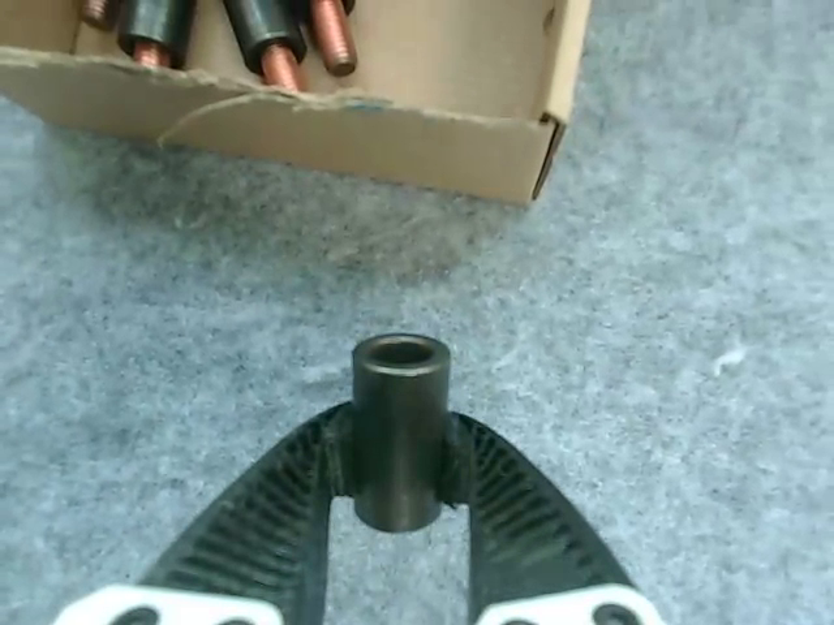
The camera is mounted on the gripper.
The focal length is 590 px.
Operator: how long is the sleeve at (400, 431)
In centimetres, please. Digits only.
Robot: 3.9
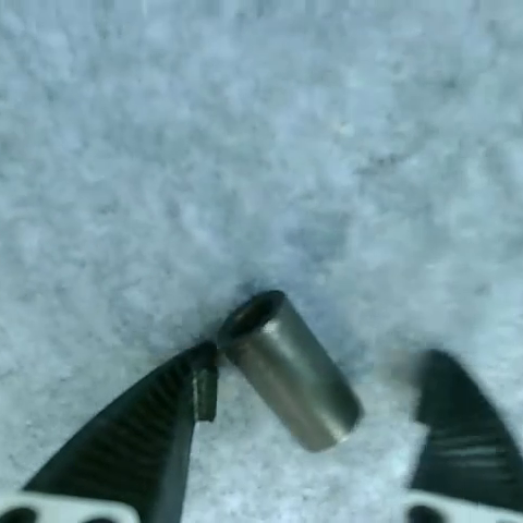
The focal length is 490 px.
Operator: how long is the short grey metal sleeve at (284, 366)
In centimetres, please. Digits only.
Robot: 3.7
